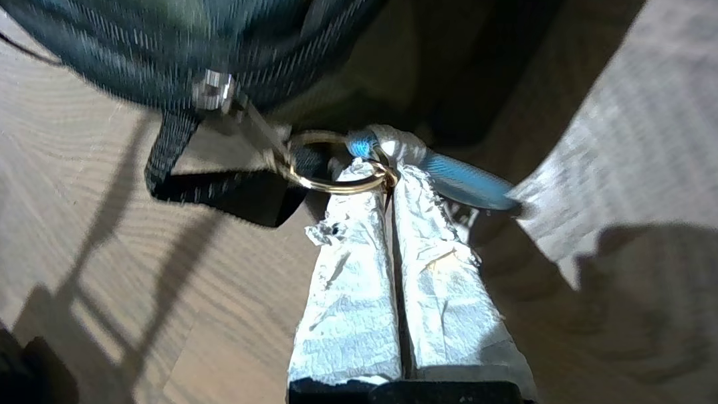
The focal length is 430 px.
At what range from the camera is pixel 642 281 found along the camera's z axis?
194 millimetres

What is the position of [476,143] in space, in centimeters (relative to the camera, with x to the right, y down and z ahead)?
(6.1, -3.1, 22.6)

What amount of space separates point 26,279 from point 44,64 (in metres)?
0.199

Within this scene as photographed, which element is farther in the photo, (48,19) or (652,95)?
(652,95)

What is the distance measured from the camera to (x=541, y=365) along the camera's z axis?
211 mm

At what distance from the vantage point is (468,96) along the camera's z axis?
0.748ft

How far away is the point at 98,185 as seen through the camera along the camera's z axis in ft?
1.132

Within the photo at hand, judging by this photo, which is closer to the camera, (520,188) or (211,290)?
(520,188)

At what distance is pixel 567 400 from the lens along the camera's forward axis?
20.5cm

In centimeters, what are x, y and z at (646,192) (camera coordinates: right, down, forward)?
(12.8, -0.4, 19.3)

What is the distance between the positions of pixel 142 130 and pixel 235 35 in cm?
26.6

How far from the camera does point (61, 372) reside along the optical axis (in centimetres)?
36.3

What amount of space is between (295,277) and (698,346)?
20.2 centimetres

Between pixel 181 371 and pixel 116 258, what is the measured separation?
0.105 metres

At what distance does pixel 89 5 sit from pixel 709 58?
23.2 centimetres

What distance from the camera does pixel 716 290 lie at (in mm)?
182

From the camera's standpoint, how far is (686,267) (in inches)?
7.36

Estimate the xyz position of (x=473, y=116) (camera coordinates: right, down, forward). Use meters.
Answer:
(0.060, -0.045, 0.226)

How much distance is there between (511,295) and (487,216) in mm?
41

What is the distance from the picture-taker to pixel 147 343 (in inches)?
12.58

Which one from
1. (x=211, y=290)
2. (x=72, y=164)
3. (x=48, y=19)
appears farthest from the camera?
(x=72, y=164)

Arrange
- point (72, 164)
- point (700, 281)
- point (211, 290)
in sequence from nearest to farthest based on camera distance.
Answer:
point (700, 281) < point (211, 290) < point (72, 164)

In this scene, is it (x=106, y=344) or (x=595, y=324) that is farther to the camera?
(x=106, y=344)
